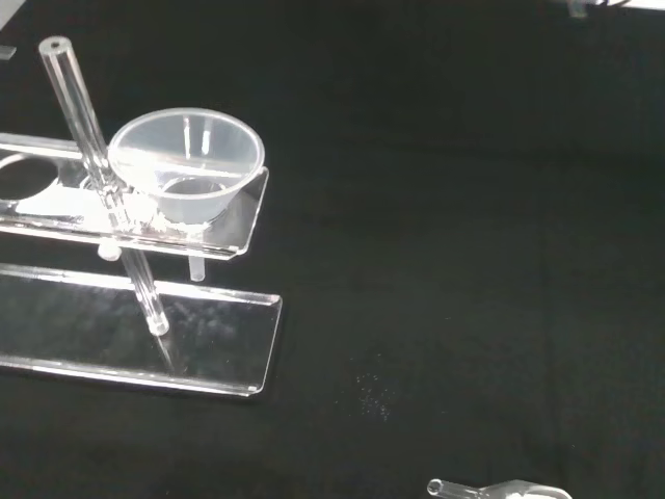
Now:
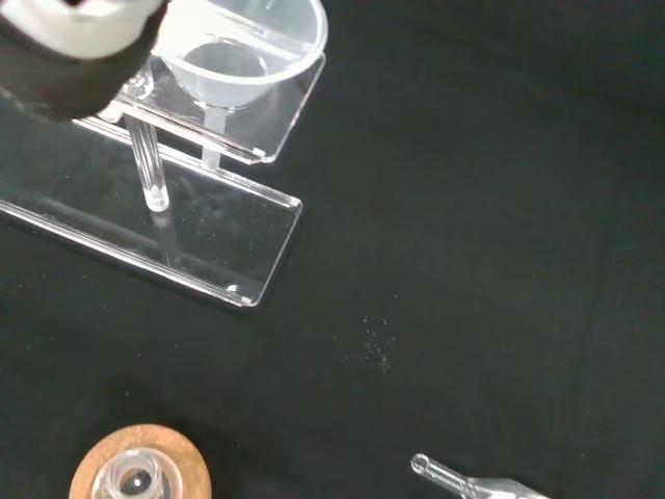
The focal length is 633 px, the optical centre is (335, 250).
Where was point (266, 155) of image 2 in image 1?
[239, 248]
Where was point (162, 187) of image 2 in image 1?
[161, 313]
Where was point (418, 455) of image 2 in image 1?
[432, 481]
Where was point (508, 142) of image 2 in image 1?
[439, 209]
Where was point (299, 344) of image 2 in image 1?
[306, 415]
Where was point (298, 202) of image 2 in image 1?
[278, 298]
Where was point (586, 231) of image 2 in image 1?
[522, 262]
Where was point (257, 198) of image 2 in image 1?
[242, 303]
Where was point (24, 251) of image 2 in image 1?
[53, 396]
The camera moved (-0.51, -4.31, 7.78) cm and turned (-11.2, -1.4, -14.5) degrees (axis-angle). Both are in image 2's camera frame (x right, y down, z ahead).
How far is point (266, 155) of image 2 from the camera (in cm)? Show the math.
In image 1: (239, 248)
Lens distortion: small
Corrected for the turn = (239, 248) rotated by (11.2, 1.4, 14.5) degrees = (272, 101)
Shift in y = 101 - 155 = -54 px
Pixels from centre = 101 - 250 = -149 px
Depth = (focal length × move down - pixels from centre × move ahead) / shift = (633 × (-4.31) - (-149) × 7.78) / (-54) = (-2728.23 - (-1159.22)) / (-54) = -1569.01 / (-54) = 29.1 cm
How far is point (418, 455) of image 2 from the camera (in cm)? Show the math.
In image 1: (432, 481)
Lens distortion: small
Corrected for the turn = (432, 481) rotated by (11.2, 1.4, 14.5) degrees = (399, 368)
Shift in y = 368 - 455 = -87 px
Pixels from centre = 368 - 250 = 118 px
Depth = (focal length × move down - pixels from centre × move ahead) / shift = (633 × (-4.31) - 118 × 7.78) / (-87) = (-2728.23 - 918.04) / (-87) = -3646.27 / (-87) = 41.9 cm
